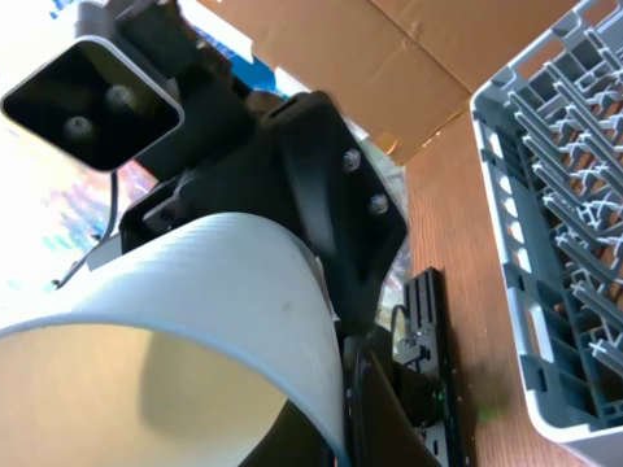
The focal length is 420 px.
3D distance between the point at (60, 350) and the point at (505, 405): 44 centimetres.
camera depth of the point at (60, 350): 9 centimetres.
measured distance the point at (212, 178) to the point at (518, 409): 40 centimetres.
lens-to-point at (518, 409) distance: 41 centimetres.
